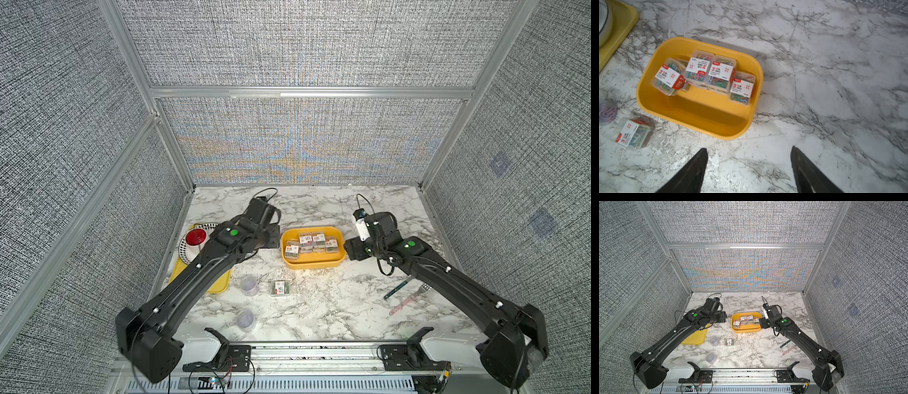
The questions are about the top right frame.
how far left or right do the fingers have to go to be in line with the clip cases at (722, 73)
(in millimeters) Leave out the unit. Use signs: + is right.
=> -62
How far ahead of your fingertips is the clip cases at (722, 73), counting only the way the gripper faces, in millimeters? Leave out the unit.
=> 164
